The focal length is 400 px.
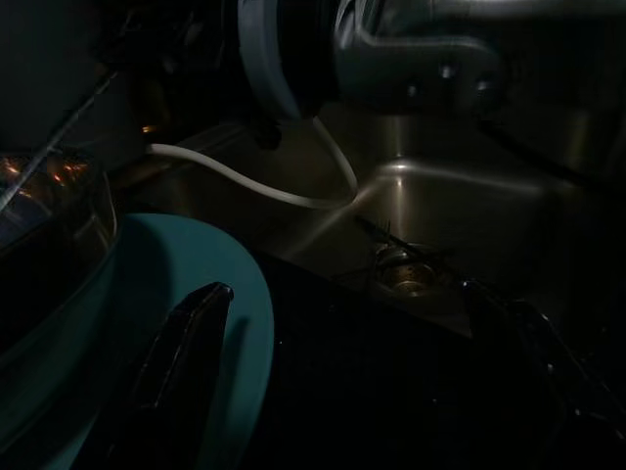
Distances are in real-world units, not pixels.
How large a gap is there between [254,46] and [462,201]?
49.5 cm

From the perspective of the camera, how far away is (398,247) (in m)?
0.52

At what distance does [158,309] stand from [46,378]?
0.183 feet

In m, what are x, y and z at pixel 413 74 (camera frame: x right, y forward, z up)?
(0.030, 0.121, 0.048)

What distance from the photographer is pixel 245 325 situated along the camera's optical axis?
0.15m

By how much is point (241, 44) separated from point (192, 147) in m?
0.32

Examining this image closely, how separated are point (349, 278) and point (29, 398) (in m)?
0.38

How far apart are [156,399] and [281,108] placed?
4.08 inches

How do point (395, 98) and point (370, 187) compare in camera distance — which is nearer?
point (395, 98)

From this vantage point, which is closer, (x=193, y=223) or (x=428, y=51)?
(x=428, y=51)

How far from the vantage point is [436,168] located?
0.60m

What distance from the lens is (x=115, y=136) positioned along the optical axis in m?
0.35

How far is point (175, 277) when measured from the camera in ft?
0.61

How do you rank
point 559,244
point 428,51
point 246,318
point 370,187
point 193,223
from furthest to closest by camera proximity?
point 370,187 → point 559,244 → point 193,223 → point 246,318 → point 428,51

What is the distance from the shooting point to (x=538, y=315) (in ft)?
0.27

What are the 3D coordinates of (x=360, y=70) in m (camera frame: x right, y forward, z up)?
(0.014, 0.125, 0.050)

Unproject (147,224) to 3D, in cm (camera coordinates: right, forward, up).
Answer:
(-8.8, 20.7, 0.3)

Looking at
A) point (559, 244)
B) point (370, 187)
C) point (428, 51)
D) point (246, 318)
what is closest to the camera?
point (428, 51)

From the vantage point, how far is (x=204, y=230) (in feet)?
0.64

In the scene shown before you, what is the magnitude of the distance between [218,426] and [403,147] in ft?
1.83

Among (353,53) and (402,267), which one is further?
(402,267)

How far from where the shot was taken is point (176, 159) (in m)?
0.40

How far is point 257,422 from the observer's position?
0.12m
